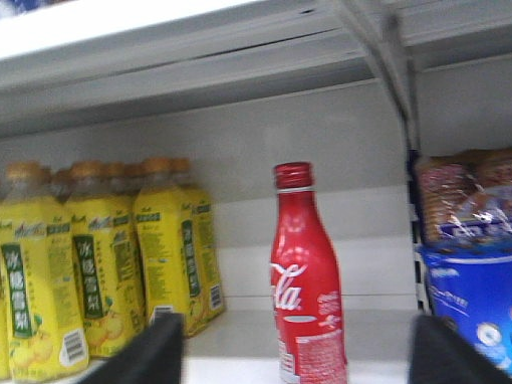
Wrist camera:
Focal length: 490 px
left or right from the gripper to the yellow label at 32,228 = left
range to the yellow label at 32,228 (meters) = 0.468
approach-axis distance from the jaw tips to the coke bottle at 304,268 (meters) = 0.212
